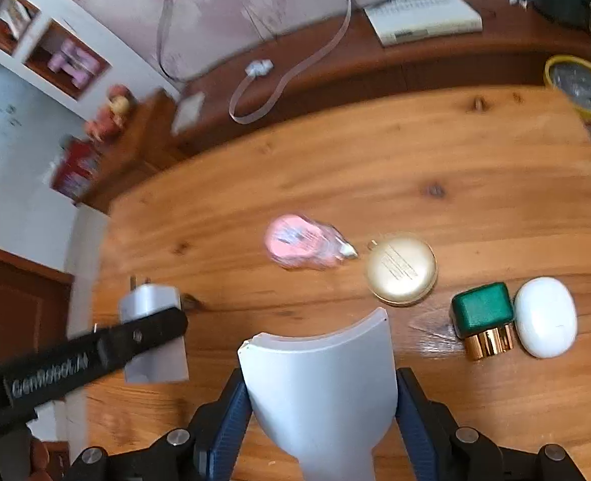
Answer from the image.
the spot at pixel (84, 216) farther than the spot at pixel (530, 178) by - 72.4 inches
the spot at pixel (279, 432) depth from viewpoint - 3.5 inches
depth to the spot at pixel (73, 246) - 75.3 inches
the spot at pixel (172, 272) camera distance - 13.2 inches
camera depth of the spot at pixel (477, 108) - 9.8 inches
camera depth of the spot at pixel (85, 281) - 69.1 inches
